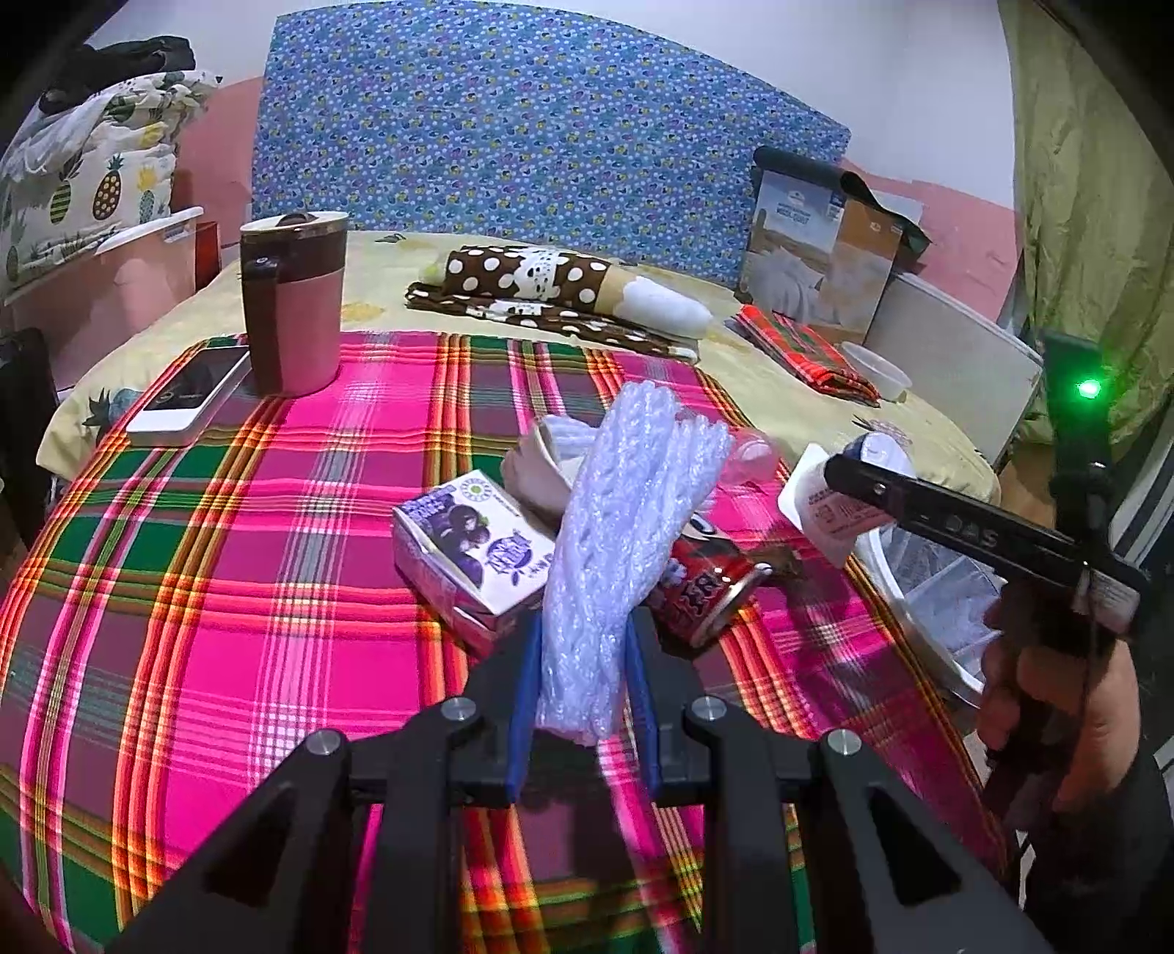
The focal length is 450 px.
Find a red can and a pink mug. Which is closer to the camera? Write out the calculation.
Red can: pixel (706, 577), depth ≈ 18.0 cm
Pink mug: pixel (291, 256), depth ≈ 21.5 cm
Comparison: 18.0 < 21.5
Closer: red can
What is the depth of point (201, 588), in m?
0.156
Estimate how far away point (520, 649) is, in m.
0.100
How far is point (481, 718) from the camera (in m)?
0.077
